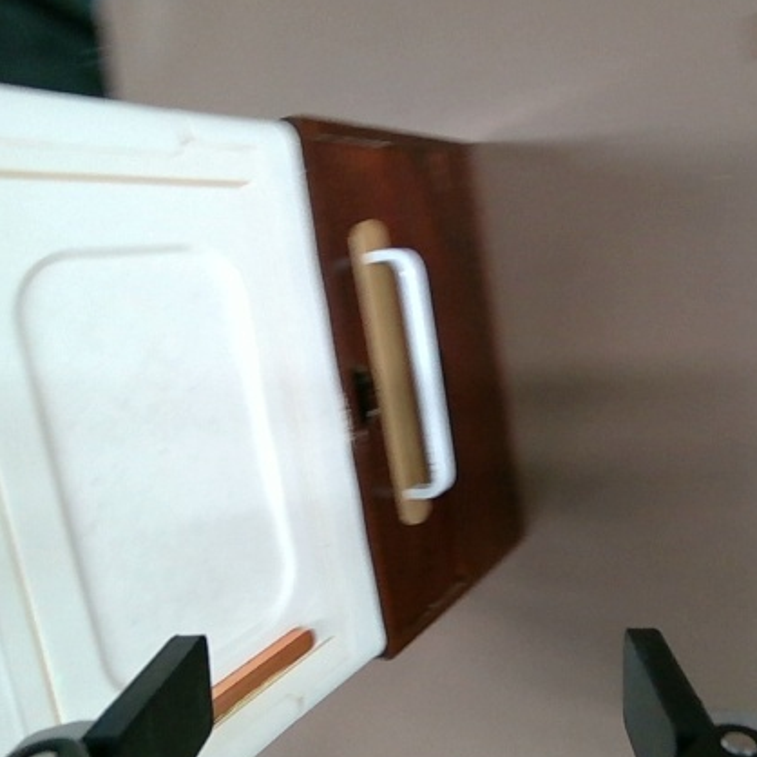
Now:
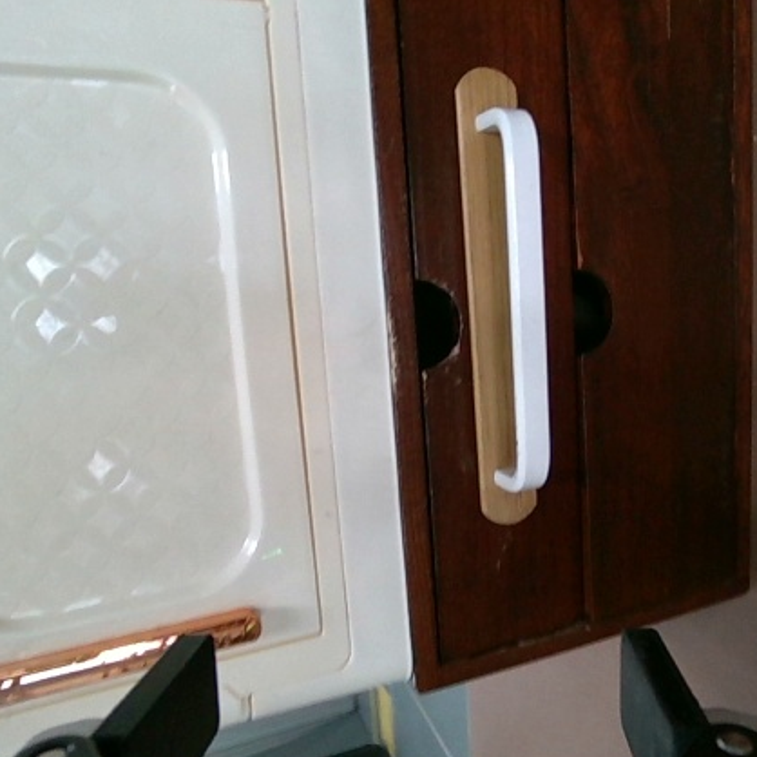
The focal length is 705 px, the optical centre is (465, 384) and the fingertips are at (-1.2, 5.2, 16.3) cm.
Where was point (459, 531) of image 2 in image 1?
[391, 537]
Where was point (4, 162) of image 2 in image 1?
[111, 321]
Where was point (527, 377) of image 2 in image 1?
[435, 419]
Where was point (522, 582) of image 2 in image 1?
[425, 563]
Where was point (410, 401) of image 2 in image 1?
[360, 452]
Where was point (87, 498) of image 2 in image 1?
[189, 575]
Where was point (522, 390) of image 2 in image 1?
[435, 427]
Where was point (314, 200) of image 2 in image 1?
[294, 320]
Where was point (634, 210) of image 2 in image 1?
[443, 302]
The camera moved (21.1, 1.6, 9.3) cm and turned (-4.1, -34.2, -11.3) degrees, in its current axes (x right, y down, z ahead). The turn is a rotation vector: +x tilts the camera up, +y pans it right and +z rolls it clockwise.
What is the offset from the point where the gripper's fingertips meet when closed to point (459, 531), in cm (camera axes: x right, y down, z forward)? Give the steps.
In image 1: (391, 537)
Lens distortion: small
Corrected for the turn = (391, 537) rotated by (4.1, 34.2, 11.3) degrees = (809, 524)
Shift in x = 809 - 459 = 350 px
Pixels from centre = 809 - 465 = 344 px
Depth = (focal length * move right - pixels from centre * move ahead) / shift = (705 * 21.1 - 344 * 9.3) / 350 = (14875.5 - 3199.2) / 350 = 11676.3 / 350 = 33.4 cm
Right of the camera = (x - centre x) * depth / focal length = (459 - 465) * 33.4 / 705 = -0.3 cm
Down from the camera = (y - centre y) * depth / focal length = (531 - 384) * 33.4 / 705 = 7.0 cm
From the fingertips = (right, down, depth) - fingertips = (-0.3, 7.0, 33.4) - (-1.2, 5.2, 16.3) = (0.9, 1.8, 17.1) cm
Is that point where the fingertips would close? no
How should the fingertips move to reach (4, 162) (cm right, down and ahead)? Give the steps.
In image 1: (111, 321)
Lens distortion: small
Corrected for the turn = (111, 321) rotated by (4.1, 34.2, 11.3) degrees = (577, 255)
Shift in x = 577 - 4 = 573 px
Pixels from centre = 577 - 465 = 112 px
Depth = (focal length * move right - pixels from centre * move ahead) / shift = (705 * 21.1 - 112 * 9.3) / 573 = (14875.5 - 1041.6) / 573 = 13833.9 / 573 = 24.1 cm
Right of the camera ~ -16.0 cm
Down from the camera ~ -7.6 cm
From the fingertips = (right, down, depth) - fingertips = (-16.0, -7.6, 24.1) - (-1.2, 5.2, 16.3) = (-14.8, -12.8, 7.8) cm
Is that point where the fingertips would close? no
